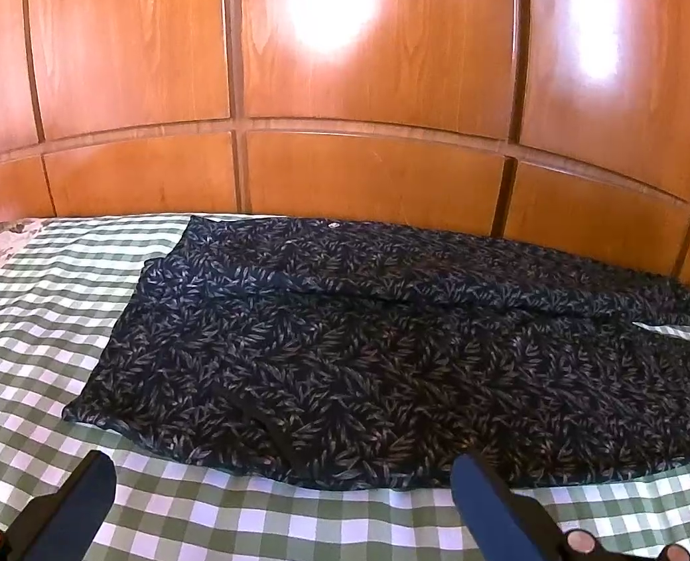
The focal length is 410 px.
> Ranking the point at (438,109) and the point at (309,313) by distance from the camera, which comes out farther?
The point at (438,109)
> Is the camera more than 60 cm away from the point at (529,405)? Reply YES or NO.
NO
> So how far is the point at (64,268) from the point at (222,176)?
27.0 cm
